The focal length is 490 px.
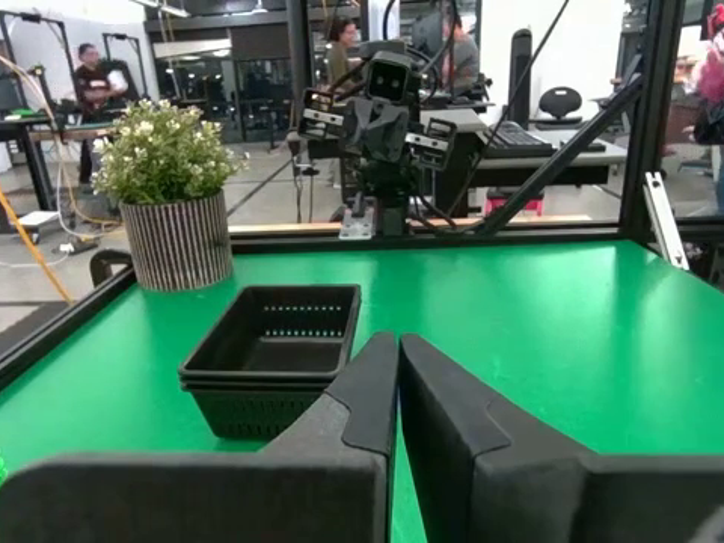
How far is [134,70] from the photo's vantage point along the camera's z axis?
4212mm

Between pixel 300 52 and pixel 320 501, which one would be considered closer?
pixel 320 501

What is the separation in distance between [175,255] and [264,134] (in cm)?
411.7

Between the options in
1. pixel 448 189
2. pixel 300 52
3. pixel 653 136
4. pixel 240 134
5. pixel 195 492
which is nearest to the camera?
pixel 195 492

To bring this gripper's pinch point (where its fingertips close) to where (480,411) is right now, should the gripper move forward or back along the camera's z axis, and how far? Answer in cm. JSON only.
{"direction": "back", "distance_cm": 4.0}

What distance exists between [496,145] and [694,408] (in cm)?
83.5

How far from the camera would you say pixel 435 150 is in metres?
0.623

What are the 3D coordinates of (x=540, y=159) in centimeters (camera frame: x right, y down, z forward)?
(39.7, -25.0, 109.8)

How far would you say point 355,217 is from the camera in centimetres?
83.3

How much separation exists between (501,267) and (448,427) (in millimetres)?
625

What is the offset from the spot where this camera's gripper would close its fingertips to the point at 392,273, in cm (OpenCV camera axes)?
(3.4, -1.7, 55.4)

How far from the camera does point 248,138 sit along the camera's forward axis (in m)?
4.478

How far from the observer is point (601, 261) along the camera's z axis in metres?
0.668

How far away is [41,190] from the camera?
3750mm

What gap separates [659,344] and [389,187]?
1.390 feet

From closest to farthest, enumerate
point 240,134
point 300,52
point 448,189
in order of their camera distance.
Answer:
point 448,189
point 300,52
point 240,134

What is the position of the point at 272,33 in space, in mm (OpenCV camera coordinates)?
(-776, -2049, 4194)

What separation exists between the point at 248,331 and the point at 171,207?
231 mm

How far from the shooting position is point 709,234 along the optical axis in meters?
0.753

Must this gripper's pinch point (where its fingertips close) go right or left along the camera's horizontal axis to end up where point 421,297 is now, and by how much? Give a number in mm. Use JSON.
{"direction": "right", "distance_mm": 63}

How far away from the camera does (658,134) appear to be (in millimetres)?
710

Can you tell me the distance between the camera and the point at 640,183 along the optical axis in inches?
28.97

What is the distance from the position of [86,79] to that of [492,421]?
15.344ft

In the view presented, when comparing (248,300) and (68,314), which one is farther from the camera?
(68,314)

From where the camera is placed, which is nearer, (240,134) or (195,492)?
(195,492)

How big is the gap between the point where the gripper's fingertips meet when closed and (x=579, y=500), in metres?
0.074

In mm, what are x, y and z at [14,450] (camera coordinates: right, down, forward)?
(-262, 135, 356)
